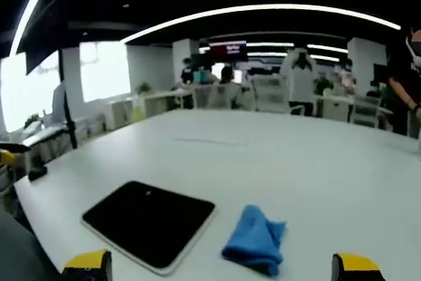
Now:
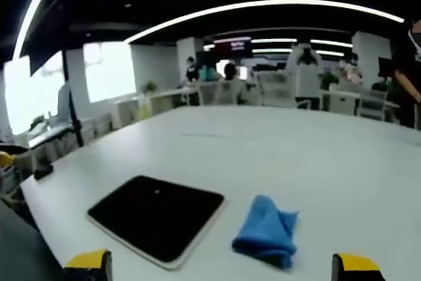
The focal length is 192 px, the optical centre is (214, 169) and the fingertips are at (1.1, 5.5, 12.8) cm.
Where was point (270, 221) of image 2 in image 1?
[259, 230]
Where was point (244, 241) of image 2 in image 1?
[233, 250]
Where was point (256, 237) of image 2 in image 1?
[244, 246]
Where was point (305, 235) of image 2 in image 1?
[293, 244]
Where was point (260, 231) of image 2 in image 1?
[248, 241]
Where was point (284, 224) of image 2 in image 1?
[272, 233]
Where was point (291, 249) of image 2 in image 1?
[277, 259]
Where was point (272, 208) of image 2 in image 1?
[260, 217]
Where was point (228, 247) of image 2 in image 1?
[218, 255]
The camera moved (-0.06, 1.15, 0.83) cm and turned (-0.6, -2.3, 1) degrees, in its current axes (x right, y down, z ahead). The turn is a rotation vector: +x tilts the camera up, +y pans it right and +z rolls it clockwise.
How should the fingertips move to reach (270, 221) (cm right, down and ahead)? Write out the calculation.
Same point in image 1: (259, 230)
Lens distortion: small
Corrected for the turn = (259, 230) rotated by (0.6, 2.3, -1) degrees = (268, 228)
Shift in y = 228 - 221 = 7 px, too small to triangulate
Depth by eye ≈ 22.9 cm
Right of the camera ≈ 7.1 cm
Down from the camera ≈ 6.5 cm
Offset = (right, down, depth) - fingertips = (7.1, 6.5, 22.9) - (1.1, 5.5, 12.8) = (6.0, 1.0, 10.1) cm
Between the fingers? no
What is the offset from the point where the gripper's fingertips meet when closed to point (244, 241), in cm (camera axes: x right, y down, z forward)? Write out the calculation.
Same point in image 1: (233, 250)
Lens distortion: small
Corrected for the turn = (233, 250) rotated by (0.6, 2.3, -1) degrees = (242, 248)
Shift in y = 248 - 241 = 7 px, too small to triangulate
Depth by eye ≈ 21.7 cm
Right of the camera ≈ 3.6 cm
Down from the camera ≈ 8.6 cm
Offset = (right, down, depth) - fingertips = (3.6, 8.6, 21.7) - (1.1, 5.5, 12.8) = (2.5, 3.1, 8.9) cm
Between the fingers? no
